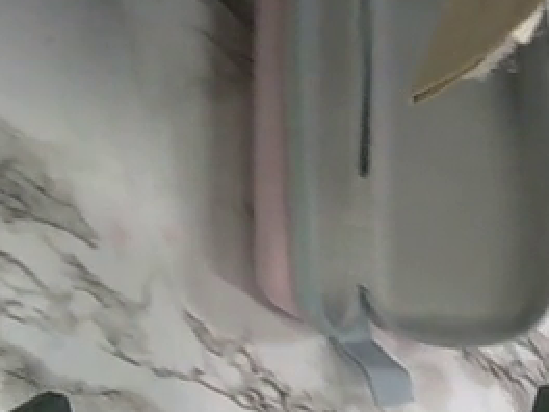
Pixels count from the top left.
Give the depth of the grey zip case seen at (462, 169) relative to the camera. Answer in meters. 0.361
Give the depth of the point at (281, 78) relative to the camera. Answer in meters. 0.288
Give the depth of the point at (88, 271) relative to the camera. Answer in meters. 0.278
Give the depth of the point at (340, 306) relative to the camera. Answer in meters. 0.314
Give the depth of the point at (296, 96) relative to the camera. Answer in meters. 0.284
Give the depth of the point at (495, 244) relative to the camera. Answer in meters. 0.349
